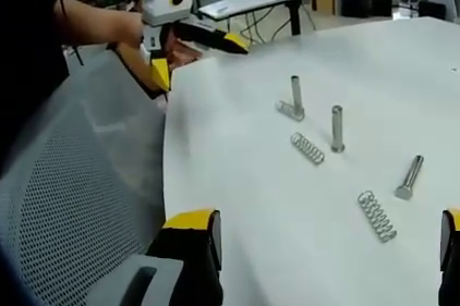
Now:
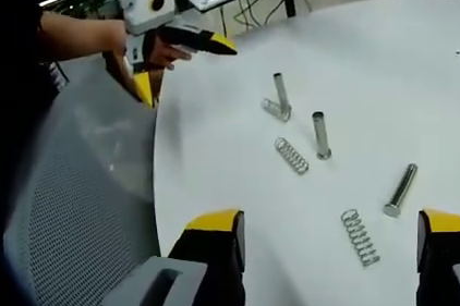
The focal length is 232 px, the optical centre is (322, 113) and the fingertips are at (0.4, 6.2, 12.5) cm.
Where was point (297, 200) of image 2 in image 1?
[313, 187]
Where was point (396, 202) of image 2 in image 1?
[407, 184]
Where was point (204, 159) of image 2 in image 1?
[218, 152]
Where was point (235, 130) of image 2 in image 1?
[249, 128]
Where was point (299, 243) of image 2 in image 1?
[317, 223]
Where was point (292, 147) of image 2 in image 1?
[308, 141]
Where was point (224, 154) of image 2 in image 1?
[238, 147]
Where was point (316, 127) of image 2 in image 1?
[334, 120]
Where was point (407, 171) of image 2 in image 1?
[415, 161]
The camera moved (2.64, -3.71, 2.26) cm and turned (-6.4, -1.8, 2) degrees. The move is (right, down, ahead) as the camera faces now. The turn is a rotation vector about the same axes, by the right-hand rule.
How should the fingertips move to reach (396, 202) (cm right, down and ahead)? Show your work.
Match in image 1: (407, 184)
Lens distortion: noticeable, but triangulation still works here
Corrected for the turn = (407, 184) rotated by (6.4, 1.8, -2) degrees = (415, 154)
Shift in y = 154 - 202 = -48 px
Pixels from centre = 154 - 113 = 41 px
Depth = (focal length · move down - pixels from centre · move ahead) / shift = (232 · (-3.71) - 41 · 2.26) / (-48) = (-860.72 - 92.66) / (-48) = -953.38 / (-48) = 19.9 cm
Right of the camera ≈ 6.9 cm
Down from the camera ≈ 8.3 cm
Offset = (right, down, depth) - fingertips = (6.9, 8.3, 19.9) - (0.4, 6.2, 12.5) = (6.5, 2.1, 7.4) cm
Between the fingers? no
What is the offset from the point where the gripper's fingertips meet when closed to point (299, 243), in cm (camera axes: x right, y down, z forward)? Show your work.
Match in image 1: (317, 223)
Lens distortion: too large to triangulate
Depth ≈ 18.4 cm
Right of the camera ≈ -2.1 cm
Down from the camera ≈ 11.6 cm
Offset = (right, down, depth) - fingertips = (-2.1, 11.6, 18.4) - (0.4, 6.2, 12.5) = (-2.5, 5.4, 5.9) cm
Between the fingers? no
